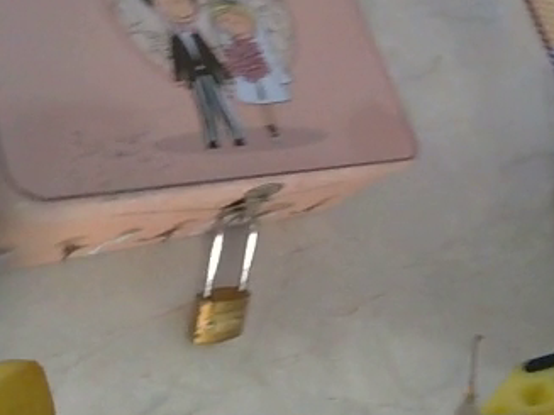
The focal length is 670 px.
(1) Is the tin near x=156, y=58 left or right of the gripper, and by how much in mm? Answer in JSON. Positive means left.
Solution: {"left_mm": 89}
(2) Along the approach axis only, how far from the fingertips to the tin in mm? Answer in JSON.
Solution: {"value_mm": 225}
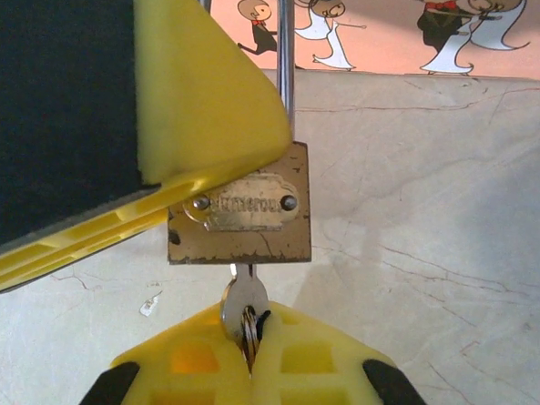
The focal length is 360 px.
(3) Is the brass padlock near x=239, y=218 left or right of the gripper, and by how much in mm? Answer in JSON. Use signs: + is left.
Solution: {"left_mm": 2}
